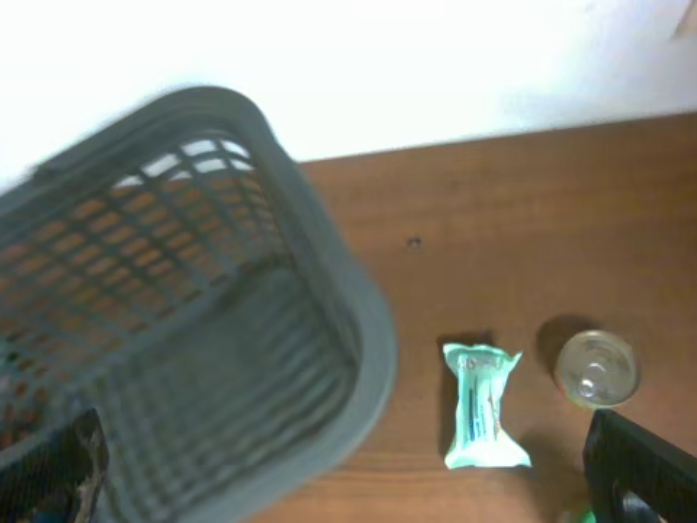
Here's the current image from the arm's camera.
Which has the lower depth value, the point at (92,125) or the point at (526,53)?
The point at (526,53)
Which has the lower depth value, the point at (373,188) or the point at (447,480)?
The point at (447,480)
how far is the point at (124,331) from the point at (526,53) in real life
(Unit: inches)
Approximately 22.2 inches
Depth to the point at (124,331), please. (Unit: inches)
Approximately 22.5 inches
